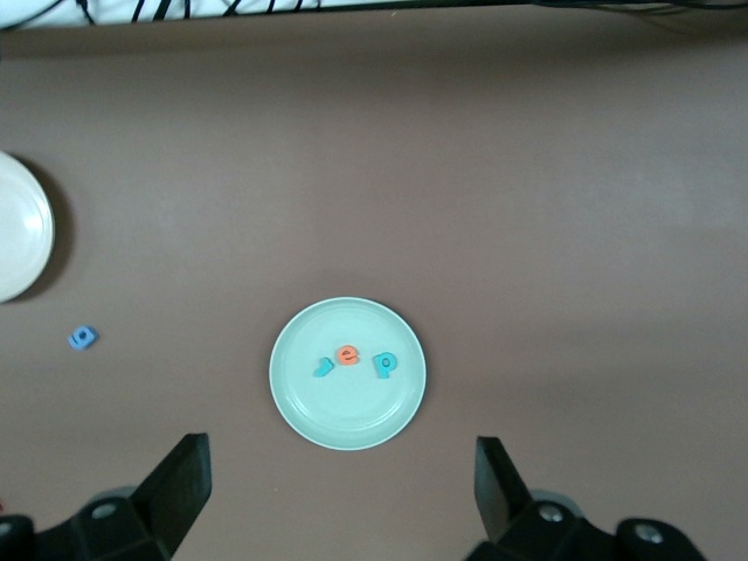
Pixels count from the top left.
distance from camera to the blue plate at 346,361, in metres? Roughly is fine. 0.59 metres from the camera.
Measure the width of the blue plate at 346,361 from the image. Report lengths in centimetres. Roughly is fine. The blue plate at 346,361: about 20 centimetres.
